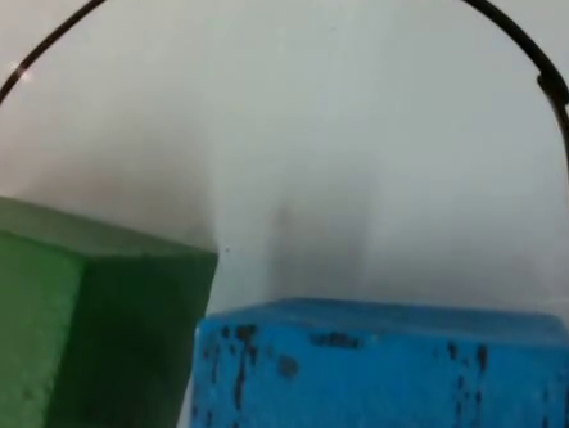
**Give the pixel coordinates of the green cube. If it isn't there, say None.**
column 39, row 365

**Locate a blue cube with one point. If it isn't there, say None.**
column 385, row 420

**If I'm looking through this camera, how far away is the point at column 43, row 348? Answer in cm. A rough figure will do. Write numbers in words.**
Eleven centimetres

